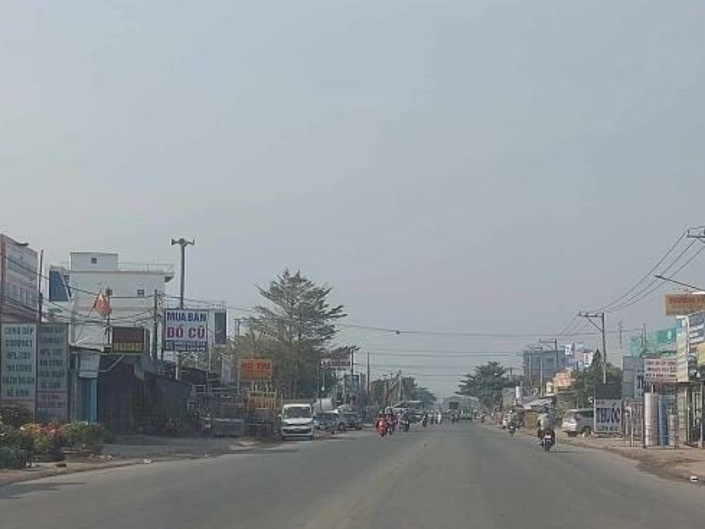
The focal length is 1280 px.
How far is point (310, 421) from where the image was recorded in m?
78.8

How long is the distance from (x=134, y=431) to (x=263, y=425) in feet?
25.4

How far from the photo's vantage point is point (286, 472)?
33.4 metres

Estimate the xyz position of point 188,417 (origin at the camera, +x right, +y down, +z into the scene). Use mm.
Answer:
(-9534, 8912, 74870)

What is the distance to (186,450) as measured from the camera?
5202 cm

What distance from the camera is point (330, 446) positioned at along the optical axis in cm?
5711

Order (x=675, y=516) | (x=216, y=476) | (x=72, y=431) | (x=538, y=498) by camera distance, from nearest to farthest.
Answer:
(x=675, y=516), (x=538, y=498), (x=216, y=476), (x=72, y=431)

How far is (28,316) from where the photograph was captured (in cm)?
5827

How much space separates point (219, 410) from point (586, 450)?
27.4 m

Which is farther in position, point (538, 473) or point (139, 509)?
point (538, 473)

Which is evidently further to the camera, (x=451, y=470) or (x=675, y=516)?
(x=451, y=470)

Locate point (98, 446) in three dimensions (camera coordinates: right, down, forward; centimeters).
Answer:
(-853, 613, 4347)

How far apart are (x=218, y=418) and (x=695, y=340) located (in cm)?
2796

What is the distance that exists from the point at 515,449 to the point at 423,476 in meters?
23.9

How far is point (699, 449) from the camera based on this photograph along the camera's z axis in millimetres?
53808

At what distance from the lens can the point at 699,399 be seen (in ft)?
194

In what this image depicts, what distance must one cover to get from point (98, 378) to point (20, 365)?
12.7m

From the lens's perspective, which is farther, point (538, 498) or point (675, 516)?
point (538, 498)

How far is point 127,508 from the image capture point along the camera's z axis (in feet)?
71.9

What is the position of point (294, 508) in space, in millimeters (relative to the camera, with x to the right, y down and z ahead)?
(-977, 4141, 21702)

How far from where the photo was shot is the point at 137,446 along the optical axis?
178 feet

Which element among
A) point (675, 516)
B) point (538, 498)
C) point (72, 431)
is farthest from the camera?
point (72, 431)

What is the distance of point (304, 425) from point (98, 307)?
14.8 metres
